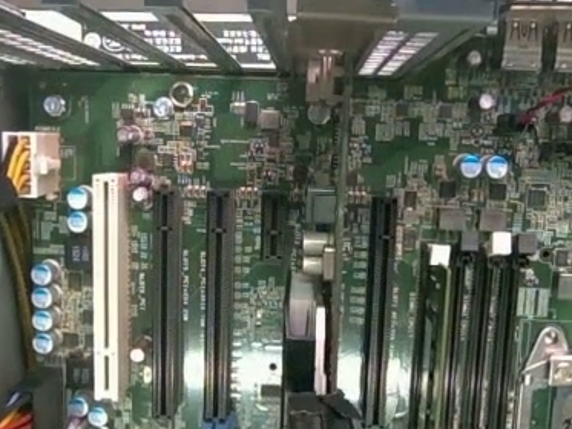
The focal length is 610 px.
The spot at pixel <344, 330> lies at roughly 23 cm from the camera.
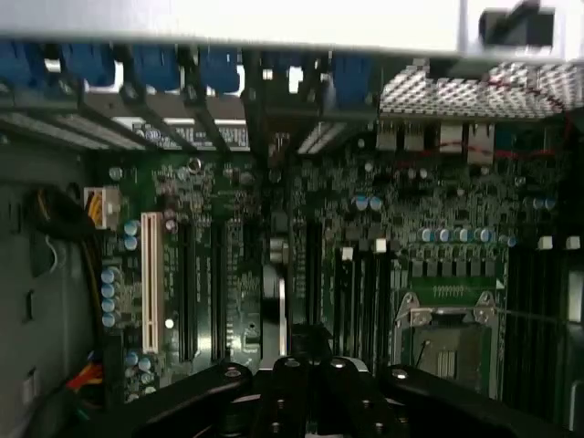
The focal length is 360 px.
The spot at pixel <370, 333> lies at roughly 24 cm from the camera.
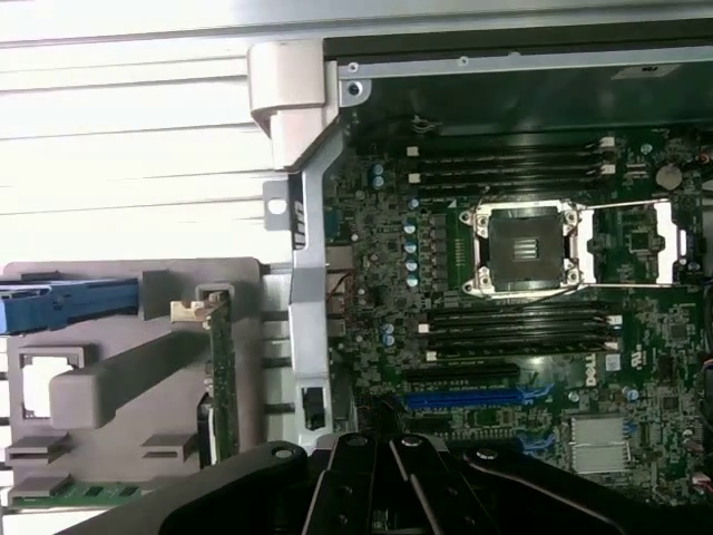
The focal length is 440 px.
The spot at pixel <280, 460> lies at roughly 10 cm from the camera.
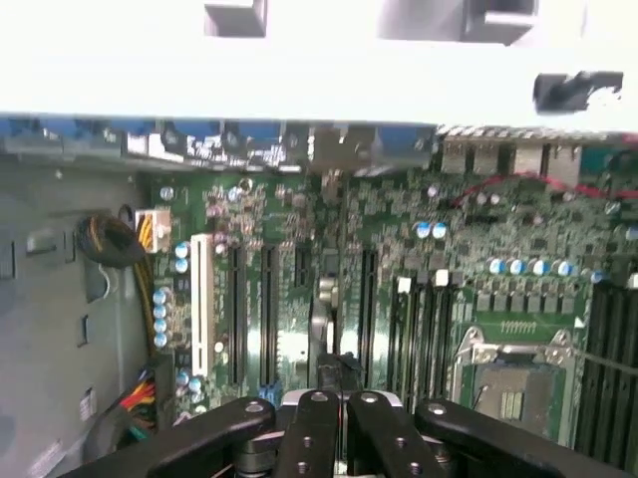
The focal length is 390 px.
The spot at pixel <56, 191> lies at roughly 17 cm from the camera.
